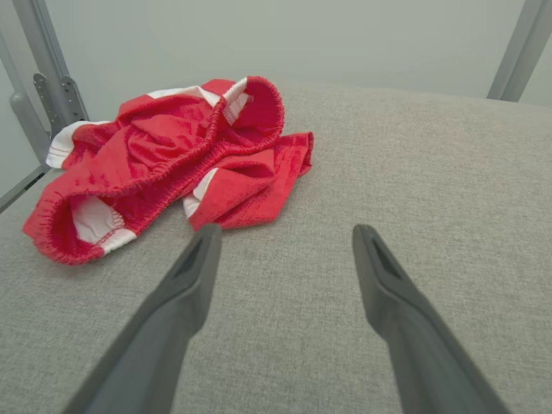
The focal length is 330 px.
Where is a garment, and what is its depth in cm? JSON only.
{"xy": [191, 144], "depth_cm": 24.6}
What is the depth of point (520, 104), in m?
0.396
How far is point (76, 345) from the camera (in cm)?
16.8
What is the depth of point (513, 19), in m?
0.601
